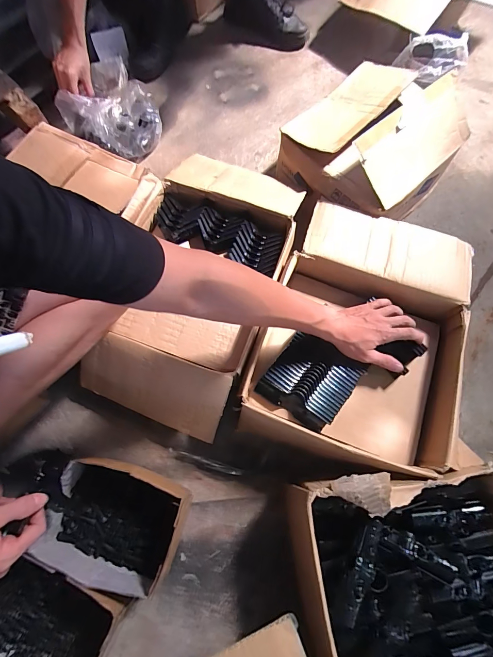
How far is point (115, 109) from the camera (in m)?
0.777
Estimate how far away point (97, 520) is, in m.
0.471
